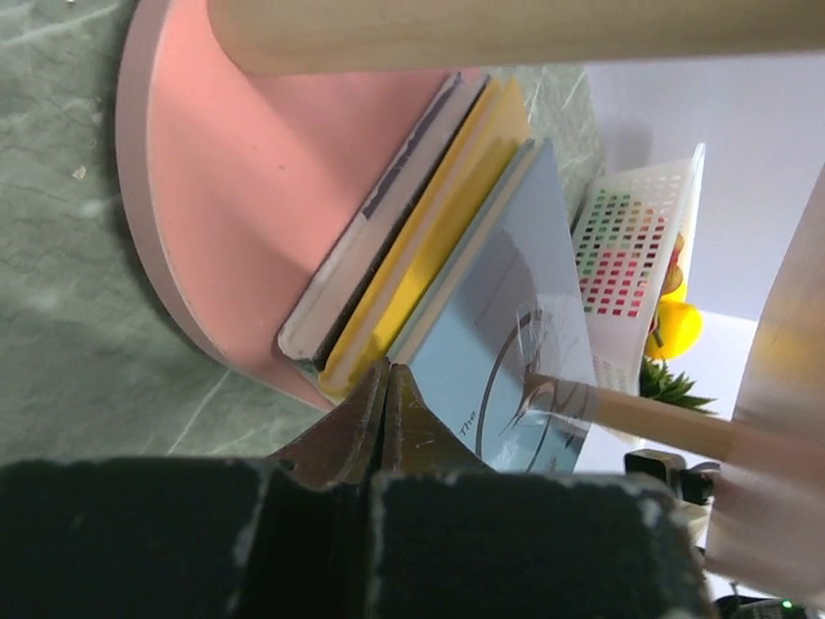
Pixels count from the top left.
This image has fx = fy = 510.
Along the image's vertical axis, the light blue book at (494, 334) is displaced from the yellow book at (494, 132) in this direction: down.
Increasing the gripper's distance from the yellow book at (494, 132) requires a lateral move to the left.
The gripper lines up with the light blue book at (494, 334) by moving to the right.
